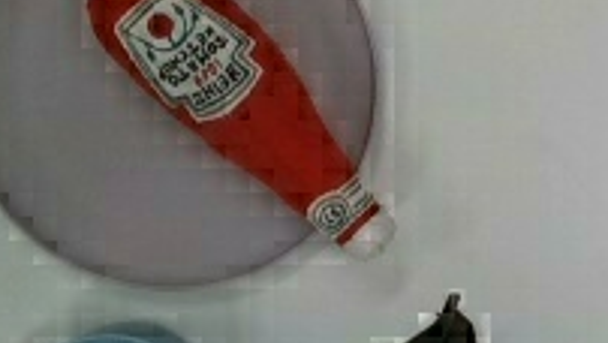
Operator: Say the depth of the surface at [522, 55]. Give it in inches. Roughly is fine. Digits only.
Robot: 21
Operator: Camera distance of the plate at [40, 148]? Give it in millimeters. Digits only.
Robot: 544
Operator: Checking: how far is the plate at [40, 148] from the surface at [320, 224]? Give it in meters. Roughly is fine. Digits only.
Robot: 0.17
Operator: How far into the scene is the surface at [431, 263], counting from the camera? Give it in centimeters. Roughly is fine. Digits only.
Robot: 53
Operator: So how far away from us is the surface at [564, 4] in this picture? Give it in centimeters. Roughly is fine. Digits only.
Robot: 53
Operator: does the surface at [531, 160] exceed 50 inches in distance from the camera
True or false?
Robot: False
